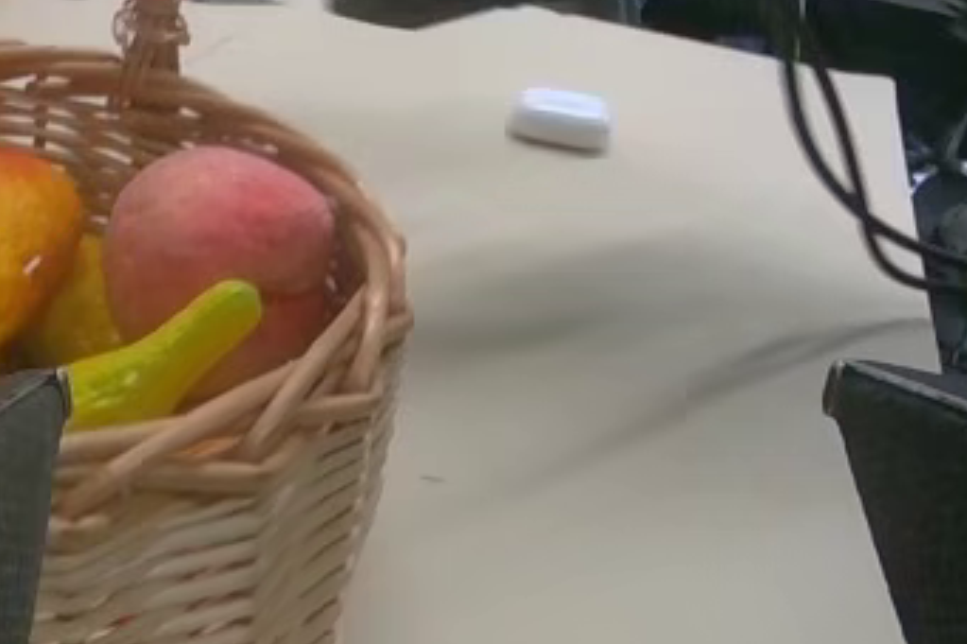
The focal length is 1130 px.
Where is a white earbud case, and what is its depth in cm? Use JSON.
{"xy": [565, 114], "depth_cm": 59.0}
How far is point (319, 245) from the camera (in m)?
0.28
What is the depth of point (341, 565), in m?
0.25
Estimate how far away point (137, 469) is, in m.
0.18
